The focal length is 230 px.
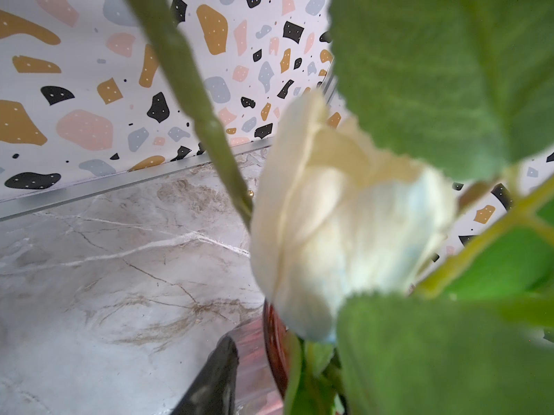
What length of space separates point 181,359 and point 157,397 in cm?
3.5

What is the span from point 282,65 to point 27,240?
1.513 feet

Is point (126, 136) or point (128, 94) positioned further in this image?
point (126, 136)

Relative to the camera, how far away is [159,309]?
0.270 m

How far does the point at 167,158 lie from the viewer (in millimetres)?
430

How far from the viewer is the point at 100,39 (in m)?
0.259

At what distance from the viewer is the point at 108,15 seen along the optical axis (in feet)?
0.819

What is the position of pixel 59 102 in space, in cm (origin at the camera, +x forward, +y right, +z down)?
(27.0, -23.9, -10.8)

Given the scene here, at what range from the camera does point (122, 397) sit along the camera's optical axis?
8.57 inches

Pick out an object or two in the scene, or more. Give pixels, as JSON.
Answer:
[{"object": "cream bud", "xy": [337, 222]}]

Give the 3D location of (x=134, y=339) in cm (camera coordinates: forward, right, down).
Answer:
(24.7, -14.9, 13.0)

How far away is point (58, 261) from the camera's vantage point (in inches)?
10.44

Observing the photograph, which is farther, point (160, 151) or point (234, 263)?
point (160, 151)

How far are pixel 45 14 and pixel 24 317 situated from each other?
0.857ft

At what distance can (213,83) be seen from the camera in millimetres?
394

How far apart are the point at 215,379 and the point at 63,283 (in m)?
0.280

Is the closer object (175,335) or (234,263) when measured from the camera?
(175,335)

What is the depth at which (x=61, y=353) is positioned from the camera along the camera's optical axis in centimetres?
22.3
